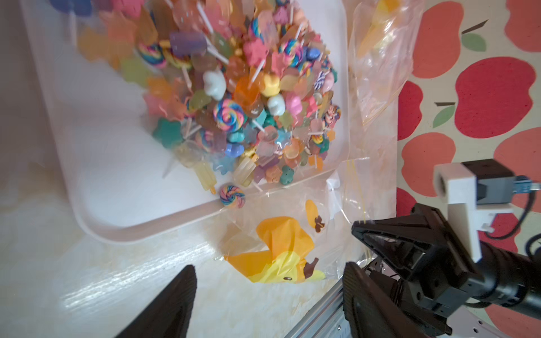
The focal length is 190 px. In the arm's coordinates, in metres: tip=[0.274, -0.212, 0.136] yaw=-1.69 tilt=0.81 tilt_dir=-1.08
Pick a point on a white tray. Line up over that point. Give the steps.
White tray: at (128, 204)
Spot straight below the gripper: (189, 218)
Error right in the picture ≈ -0.047 m
Error up in the picture ≈ 0.019 m
Picture right, in the arm's axes = (cos(yaw), sin(yaw)) = (cos(-1.69), sin(-1.69)) = (-0.119, -0.993)
Picture up, in the arm's axes = (-sin(yaw), cos(yaw)) = (0.993, -0.119)
Move = error right × picture right + error up × picture up = -0.047 × (-0.119, -0.993) + 0.019 × (0.993, -0.119) = (0.024, 0.044) m
Goal = tip + move = (0.274, -0.212) + (0.024, 0.044) = (0.298, -0.168) m
Length of the move = √(0.024² + 0.044²) = 0.050 m
Lined up before the move (within 0.02 m)? 0.050 ≥ 0.02, so no
